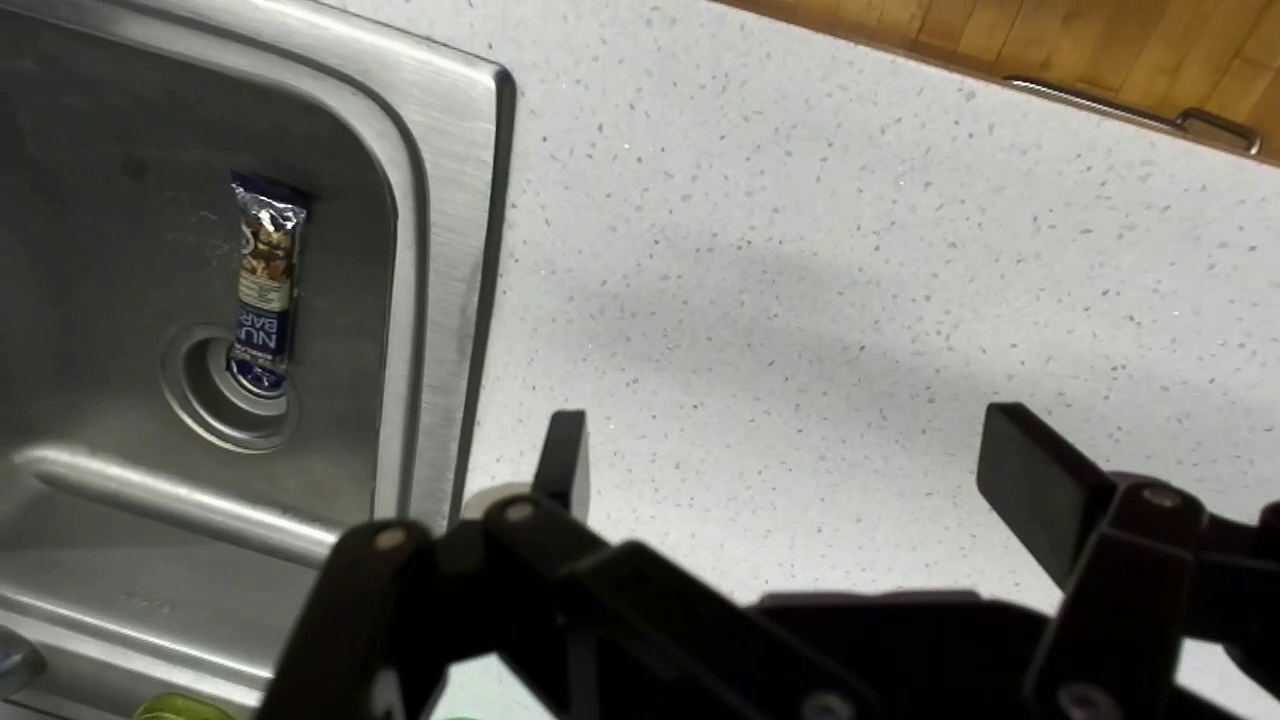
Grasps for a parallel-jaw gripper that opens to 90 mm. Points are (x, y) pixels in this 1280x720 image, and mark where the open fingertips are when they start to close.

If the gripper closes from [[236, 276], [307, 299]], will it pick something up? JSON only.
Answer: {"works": true}

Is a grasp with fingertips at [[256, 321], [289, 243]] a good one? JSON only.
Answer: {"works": false, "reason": "too_narrow"}

